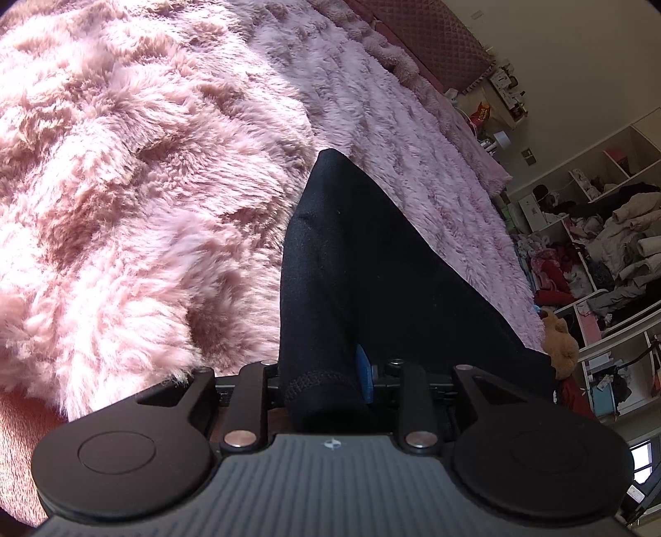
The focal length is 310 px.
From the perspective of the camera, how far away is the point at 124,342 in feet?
0.22

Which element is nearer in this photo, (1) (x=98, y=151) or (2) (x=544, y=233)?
(1) (x=98, y=151)

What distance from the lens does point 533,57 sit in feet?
4.80

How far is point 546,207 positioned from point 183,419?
2.92 metres

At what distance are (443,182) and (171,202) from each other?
445 millimetres

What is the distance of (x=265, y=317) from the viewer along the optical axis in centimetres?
11.0

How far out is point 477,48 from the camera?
141.8 centimetres

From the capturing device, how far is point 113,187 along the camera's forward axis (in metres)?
0.08

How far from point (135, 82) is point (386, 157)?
263 mm

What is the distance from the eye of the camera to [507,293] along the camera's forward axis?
1.507 feet

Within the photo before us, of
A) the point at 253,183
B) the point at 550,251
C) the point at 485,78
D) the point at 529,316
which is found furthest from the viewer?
the point at 550,251

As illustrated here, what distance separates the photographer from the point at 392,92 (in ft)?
1.64

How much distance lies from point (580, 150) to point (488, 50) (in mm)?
1222

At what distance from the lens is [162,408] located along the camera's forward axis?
0.209ft

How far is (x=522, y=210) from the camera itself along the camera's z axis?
236.1cm

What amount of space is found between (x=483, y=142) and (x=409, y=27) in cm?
84.9

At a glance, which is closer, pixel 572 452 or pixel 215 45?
pixel 572 452

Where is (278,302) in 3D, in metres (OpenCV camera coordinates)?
(-0.021, 0.009, 0.116)

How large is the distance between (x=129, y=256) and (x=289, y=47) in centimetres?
31.9

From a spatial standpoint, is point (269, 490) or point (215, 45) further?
point (215, 45)

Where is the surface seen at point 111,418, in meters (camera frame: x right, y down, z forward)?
(-0.054, 0.034, 0.055)

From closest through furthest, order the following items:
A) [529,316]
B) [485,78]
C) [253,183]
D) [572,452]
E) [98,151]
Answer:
1. [572,452]
2. [98,151]
3. [253,183]
4. [529,316]
5. [485,78]

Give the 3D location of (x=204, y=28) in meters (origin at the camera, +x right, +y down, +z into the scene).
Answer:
(-0.087, -0.168, 0.143)
